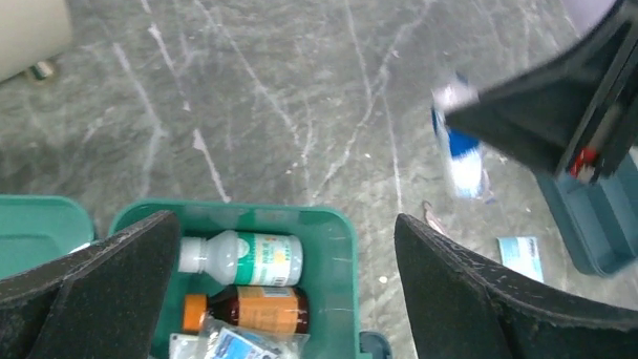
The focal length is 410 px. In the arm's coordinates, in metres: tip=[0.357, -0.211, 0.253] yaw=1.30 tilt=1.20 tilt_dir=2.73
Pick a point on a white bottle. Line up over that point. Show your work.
White bottle: pixel (233, 257)
Spot straight below the gripper: (224, 267)
Gap right in the image ~ 0.006 m
Gap up in the image ~ 0.008 m
Image right, in the arm's axes = (cos(yaw), sin(yaw)) = (cos(1.30), sin(1.30)) = (0.267, 0.964)
Image up, in the arm's axes = (-sin(yaw), cos(yaw)) = (-0.964, 0.267)
Move = gap right * image right + gap up * image up = 0.006 * (0.267, 0.964) + 0.008 * (-0.964, 0.267) = (-0.006, 0.008) m
Target = tip + move = (0.357, -0.211) + (-0.006, 0.008) = (0.351, -0.203) m
Length of the move = sqrt((-0.006)**2 + 0.008**2) = 0.010 m
Lined up already (within 0.02 m)? 0.010 < 0.02, so yes
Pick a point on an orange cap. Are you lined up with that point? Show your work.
Orange cap: pixel (195, 302)
Spot straight below the gripper: (224, 267)
Gap right in the image ~ -0.021 m
Gap up in the image ~ -0.026 m
Image right, in the arm's axes = (cos(yaw), sin(yaw)) = (cos(1.30), sin(1.30)) = (0.267, 0.964)
Image up, in the arm's axes = (-sin(yaw), cos(yaw)) = (-0.964, 0.267)
Move = gap right * image right + gap up * image up = -0.021 * (0.267, 0.964) + (-0.026) * (-0.964, 0.267) = (0.019, -0.027) m
Target = tip + move = (0.357, -0.211) + (0.019, -0.027) = (0.376, -0.238) m
Length of the move = sqrt(0.019**2 + (-0.027)**2) = 0.033 m
Lined up (within 0.02 m)? 0.033 >= 0.02, so no
